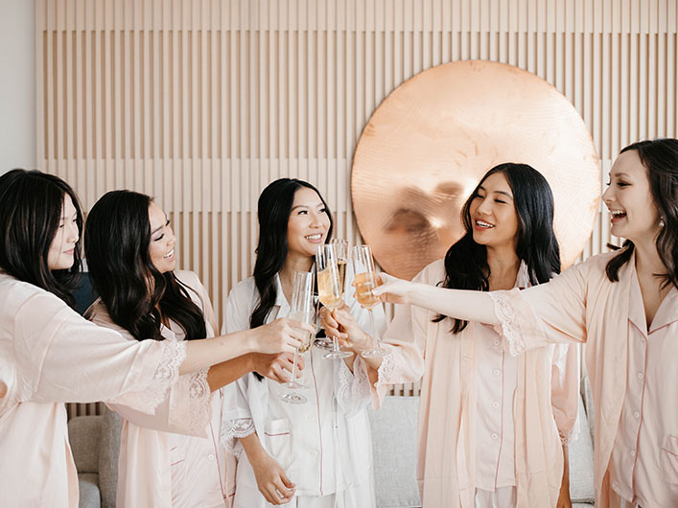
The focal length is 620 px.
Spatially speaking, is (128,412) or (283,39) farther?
(283,39)

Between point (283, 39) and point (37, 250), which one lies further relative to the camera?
point (283, 39)

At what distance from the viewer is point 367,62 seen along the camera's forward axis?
376 cm

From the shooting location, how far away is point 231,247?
3.81 meters

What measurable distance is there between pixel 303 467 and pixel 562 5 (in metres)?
3.13

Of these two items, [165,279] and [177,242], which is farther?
[177,242]

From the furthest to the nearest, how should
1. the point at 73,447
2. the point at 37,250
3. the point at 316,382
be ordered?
the point at 73,447 → the point at 316,382 → the point at 37,250

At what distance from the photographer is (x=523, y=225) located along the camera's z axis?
2.28 metres

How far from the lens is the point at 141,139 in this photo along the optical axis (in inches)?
147

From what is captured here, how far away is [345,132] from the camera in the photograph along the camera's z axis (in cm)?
378

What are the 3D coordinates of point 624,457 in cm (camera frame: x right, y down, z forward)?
(89, 63, 192)

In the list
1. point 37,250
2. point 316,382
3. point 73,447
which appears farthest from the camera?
point 73,447

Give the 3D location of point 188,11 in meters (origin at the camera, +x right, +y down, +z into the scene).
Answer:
(-0.90, -1.45, 3.73)

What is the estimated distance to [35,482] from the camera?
178 cm

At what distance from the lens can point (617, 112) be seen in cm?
382

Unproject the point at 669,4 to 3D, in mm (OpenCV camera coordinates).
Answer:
(2032, -1534, 3796)

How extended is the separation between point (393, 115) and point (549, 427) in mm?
2129

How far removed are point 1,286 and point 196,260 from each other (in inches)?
79.5

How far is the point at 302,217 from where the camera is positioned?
8.07 feet

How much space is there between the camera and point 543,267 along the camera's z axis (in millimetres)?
2305

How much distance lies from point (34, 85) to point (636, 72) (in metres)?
3.67

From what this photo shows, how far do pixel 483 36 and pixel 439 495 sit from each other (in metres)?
2.74

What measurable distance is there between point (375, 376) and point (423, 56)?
88.6 inches
